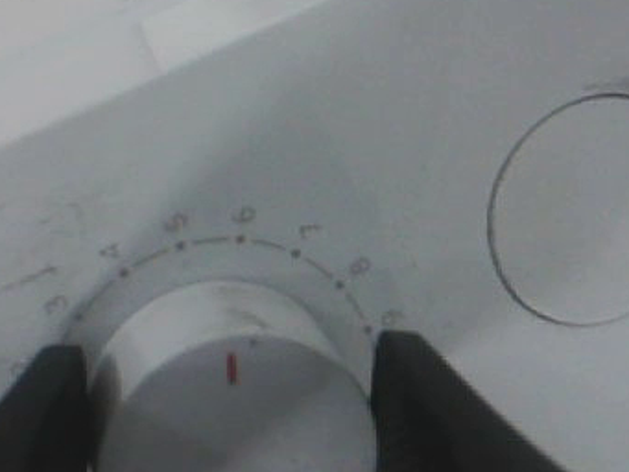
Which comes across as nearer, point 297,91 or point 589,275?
point 297,91

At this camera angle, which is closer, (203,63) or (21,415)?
(21,415)

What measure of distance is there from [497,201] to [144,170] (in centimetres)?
5.1

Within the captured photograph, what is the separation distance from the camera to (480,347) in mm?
142

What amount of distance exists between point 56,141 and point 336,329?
47mm

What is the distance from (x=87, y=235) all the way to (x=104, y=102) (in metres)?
0.018

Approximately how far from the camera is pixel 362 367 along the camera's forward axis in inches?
5.32

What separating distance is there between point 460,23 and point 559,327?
0.049 m

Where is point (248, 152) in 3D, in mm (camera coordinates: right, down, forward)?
(-9, -11, 123)

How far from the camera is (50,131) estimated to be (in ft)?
0.377

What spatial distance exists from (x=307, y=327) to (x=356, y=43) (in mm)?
38

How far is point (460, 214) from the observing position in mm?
135

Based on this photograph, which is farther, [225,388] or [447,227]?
[447,227]

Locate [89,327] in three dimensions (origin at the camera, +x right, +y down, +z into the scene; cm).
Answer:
(-3.0, 1.2, 12.3)

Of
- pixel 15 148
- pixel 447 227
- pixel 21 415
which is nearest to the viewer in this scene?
pixel 21 415

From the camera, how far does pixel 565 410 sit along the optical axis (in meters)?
0.150

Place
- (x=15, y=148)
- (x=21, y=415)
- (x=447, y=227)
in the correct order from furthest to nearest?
(x=447, y=227) → (x=15, y=148) → (x=21, y=415)

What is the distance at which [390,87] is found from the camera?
0.416 feet

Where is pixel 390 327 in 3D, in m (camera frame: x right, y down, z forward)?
(0.011, 0.013, 0.136)

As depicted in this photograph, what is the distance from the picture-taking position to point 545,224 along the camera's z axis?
0.139m

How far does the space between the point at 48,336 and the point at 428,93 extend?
0.202 ft

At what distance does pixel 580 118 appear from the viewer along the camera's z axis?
13.7 centimetres

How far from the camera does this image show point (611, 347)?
14.9 centimetres
